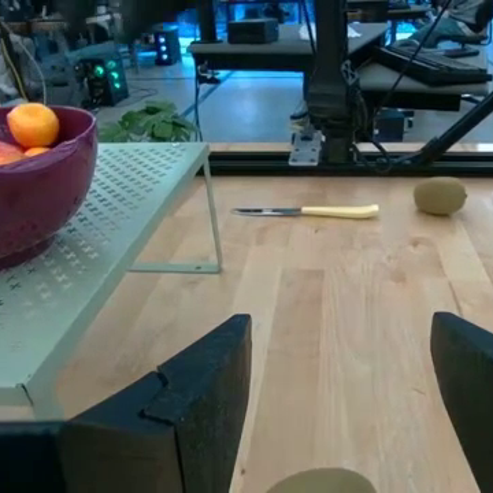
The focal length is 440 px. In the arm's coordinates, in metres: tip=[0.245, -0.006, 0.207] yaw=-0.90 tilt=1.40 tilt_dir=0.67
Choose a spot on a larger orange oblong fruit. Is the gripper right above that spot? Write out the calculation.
Larger orange oblong fruit: at (34, 123)
Going straight down, the gripper lands: below the image
Gap right in the image ≈ -0.186 m
Gap up in the image ≈ 0.210 m
Image right, in the arm's axes = (cos(yaw), sin(yaw)) = (cos(-0.90), sin(-0.90)) = (0.622, -0.783)
Image up, in the arm's axes = (-sin(yaw), cos(yaw)) = (0.783, 0.622)
Move = gap right · image right + gap up · image up = -0.186 · (0.622, -0.783) + 0.210 · (0.783, 0.622) = (0.049, 0.276) m
Goal = tip + move = (0.245, -0.006) + (0.049, 0.276) = (0.294, 0.270) m
Length of the move = √(0.049² + 0.276²) = 0.280 m
Lined up (within 0.02 m)? 0.280 ≥ 0.02, so no
